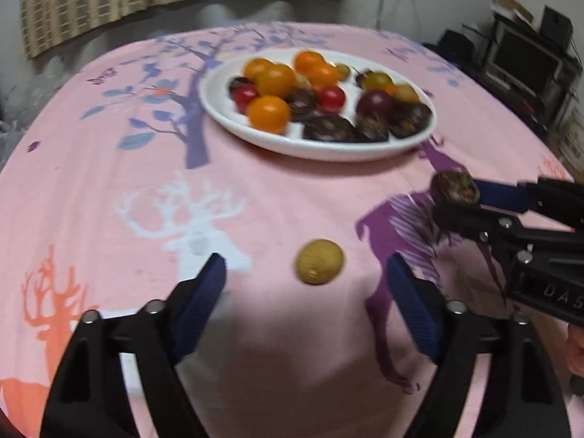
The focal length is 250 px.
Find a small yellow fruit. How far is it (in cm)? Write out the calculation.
Position in the image: (320, 261)
Edge pixels: (301, 281), (337, 244)
Span in the image = sqrt((337 - 301)^2 + (281 - 244)^2) = 52 px
True span ≈ 2.8 cm
Depth = focal length * true span / span in the image = 250 * 2.8 / 52 = 13.5 cm
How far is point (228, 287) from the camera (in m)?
0.132
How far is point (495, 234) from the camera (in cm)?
9.2
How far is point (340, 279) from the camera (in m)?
0.143
